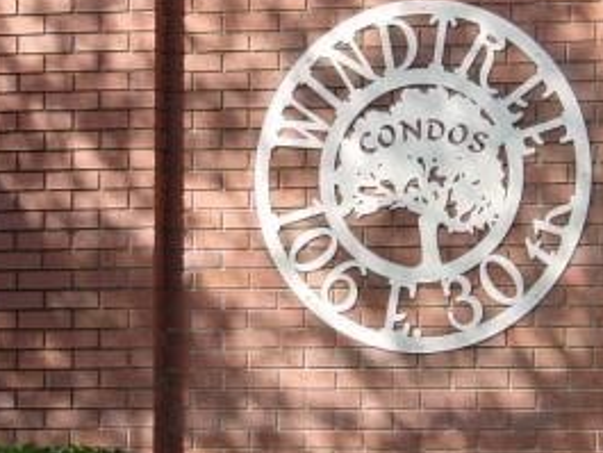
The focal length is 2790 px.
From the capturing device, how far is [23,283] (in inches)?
503

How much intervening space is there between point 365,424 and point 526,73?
1688 millimetres

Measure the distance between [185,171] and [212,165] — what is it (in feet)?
0.45

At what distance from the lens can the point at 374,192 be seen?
481 inches

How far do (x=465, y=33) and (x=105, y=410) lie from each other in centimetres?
235

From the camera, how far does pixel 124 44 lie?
12.6 meters

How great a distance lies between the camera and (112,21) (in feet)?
41.5

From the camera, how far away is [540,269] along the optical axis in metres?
12.0

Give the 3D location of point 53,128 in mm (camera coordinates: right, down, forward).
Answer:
(-1125, -444, 12739)

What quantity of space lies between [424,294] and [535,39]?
3.98 ft

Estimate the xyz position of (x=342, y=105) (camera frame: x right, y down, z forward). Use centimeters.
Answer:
(18, -53, 1230)

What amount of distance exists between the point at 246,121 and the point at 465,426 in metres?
1.69

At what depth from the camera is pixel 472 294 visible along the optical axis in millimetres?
12104

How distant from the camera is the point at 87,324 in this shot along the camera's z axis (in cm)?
1265

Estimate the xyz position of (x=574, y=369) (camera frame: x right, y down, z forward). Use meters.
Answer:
(1.17, 0.61, 11.93)

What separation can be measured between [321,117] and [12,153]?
4.90 ft

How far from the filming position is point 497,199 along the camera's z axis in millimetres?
12043

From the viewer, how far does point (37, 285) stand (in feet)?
41.8
